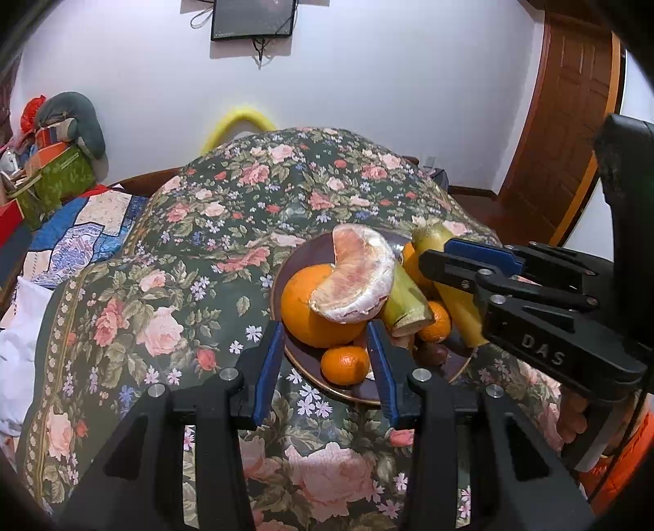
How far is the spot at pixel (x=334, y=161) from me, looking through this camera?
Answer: roughly 50.6 centimeters
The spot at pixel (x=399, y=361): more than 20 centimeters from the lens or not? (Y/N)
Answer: N
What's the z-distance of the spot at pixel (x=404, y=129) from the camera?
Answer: roughly 138.7 centimeters
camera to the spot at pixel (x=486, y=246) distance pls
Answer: roughly 14.2 centimeters
